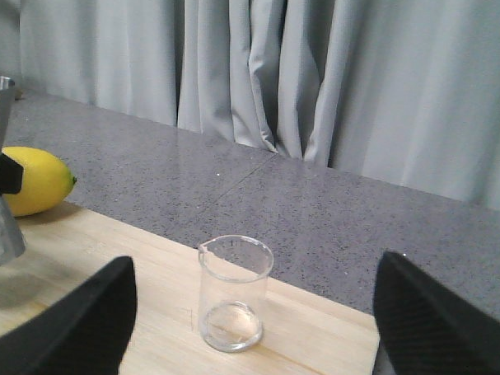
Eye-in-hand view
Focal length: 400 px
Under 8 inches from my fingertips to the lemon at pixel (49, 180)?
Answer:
no
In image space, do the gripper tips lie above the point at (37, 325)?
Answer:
yes
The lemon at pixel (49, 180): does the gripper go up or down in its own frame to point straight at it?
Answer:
down
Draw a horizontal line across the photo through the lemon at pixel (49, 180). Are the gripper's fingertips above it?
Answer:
no
